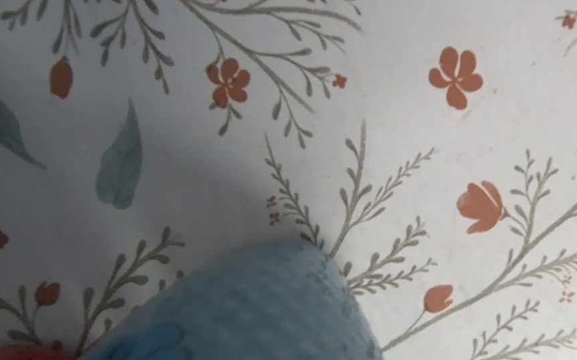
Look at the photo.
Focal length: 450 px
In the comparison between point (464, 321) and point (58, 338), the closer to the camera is point (464, 321).
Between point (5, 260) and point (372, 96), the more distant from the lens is point (5, 260).
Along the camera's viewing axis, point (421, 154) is 14.2 cm out.
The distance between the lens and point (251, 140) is 15.4 cm.
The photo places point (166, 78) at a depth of 15.8 cm.
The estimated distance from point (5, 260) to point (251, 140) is 8.6 cm.
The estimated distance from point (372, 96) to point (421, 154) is 2.3 cm.
